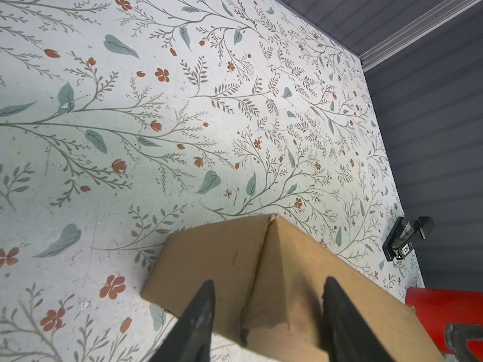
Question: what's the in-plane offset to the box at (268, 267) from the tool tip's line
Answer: 0.1 centimetres to the right and 1.4 centimetres up.

